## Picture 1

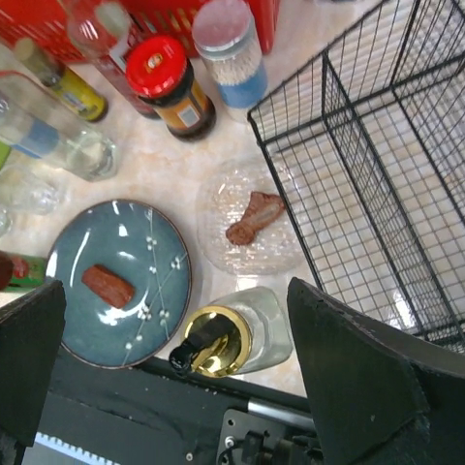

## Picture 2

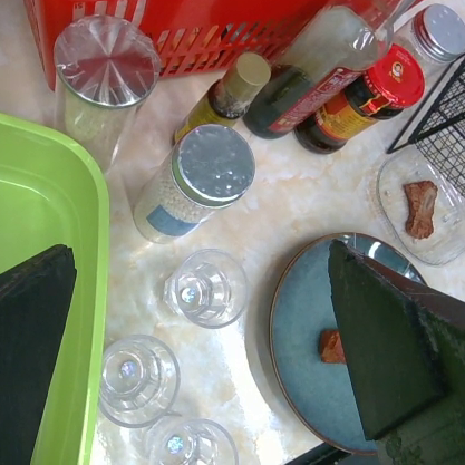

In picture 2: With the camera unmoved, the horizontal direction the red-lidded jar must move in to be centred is left.
